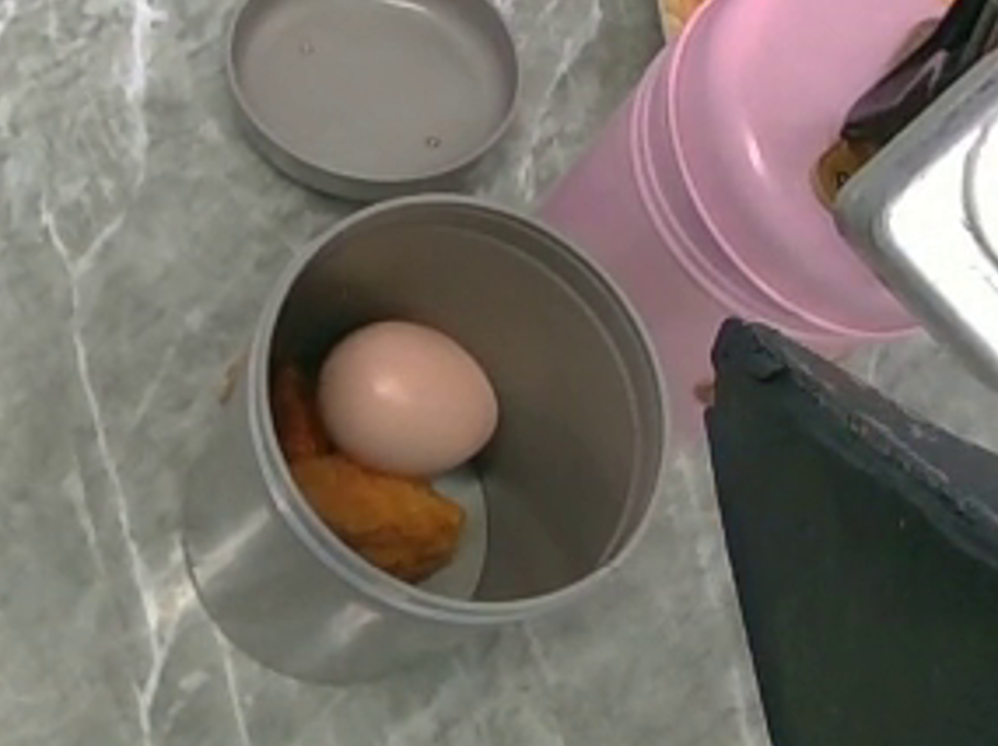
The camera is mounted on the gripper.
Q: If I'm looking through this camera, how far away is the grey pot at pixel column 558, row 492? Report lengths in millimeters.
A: 403
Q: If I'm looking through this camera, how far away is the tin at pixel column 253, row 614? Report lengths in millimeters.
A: 414
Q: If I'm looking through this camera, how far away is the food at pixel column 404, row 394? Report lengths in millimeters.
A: 412
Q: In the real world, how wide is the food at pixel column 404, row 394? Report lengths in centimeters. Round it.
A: 5
